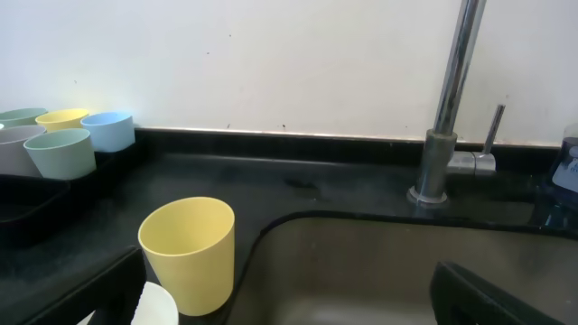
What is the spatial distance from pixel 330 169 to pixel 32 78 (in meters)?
0.582

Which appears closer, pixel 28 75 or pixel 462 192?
pixel 462 192

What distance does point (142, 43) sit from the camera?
19.30 inches

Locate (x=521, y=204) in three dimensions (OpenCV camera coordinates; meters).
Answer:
(0.321, 0.054, 0.402)

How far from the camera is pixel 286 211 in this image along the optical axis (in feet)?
1.318

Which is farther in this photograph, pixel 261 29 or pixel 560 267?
pixel 261 29

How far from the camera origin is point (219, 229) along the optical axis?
27.3cm

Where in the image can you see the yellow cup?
(186, 253)

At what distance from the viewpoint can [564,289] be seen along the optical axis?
0.309 m

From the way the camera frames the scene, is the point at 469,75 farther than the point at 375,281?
Yes

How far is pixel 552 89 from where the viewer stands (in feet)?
1.423

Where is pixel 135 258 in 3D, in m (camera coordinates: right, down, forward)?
(-0.048, 0.029, 0.093)

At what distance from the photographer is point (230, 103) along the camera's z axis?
0.515 meters

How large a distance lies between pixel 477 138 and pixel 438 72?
13.4 centimetres

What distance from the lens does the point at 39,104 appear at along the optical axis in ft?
1.902

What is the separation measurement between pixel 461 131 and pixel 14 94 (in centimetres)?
83.3

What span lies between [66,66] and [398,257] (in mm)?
632

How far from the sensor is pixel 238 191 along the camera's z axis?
17.67 inches
